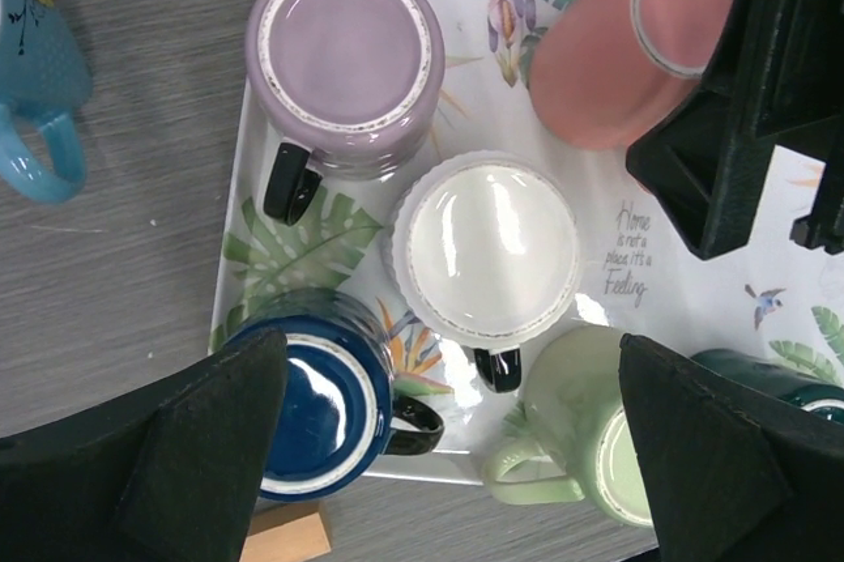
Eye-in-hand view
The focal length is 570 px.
> Is the blue mug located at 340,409 to the right of the fingers? Write 1 for yes and 0 for no.
0
> Identify the direction, left or right, in which the tray located at 789,305 must move to be horizontally centred in the picture.
left
> If the tray located at 789,305 stays put, which way does the handle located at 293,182 go to reach it, right or left?
right
> Which way does the handle have to go in the picture to reach the tray located at 789,305? Up or down?
down
> does moving the tray located at 789,305 to the handle mean bringing it closer to the camera or farther from the camera?
closer
